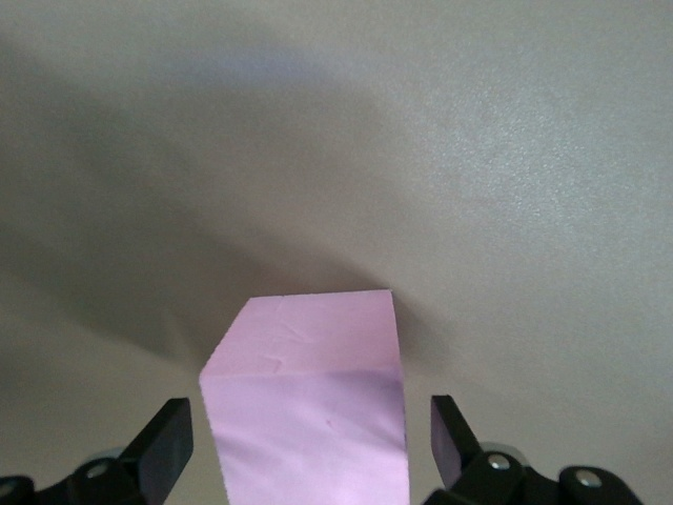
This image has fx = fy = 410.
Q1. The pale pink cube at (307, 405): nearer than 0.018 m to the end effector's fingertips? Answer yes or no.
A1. no

